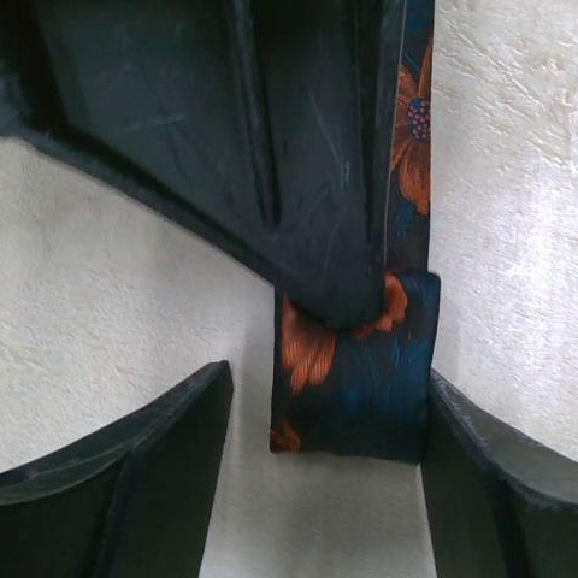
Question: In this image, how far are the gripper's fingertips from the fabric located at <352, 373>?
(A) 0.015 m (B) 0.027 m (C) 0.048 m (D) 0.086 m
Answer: (B)

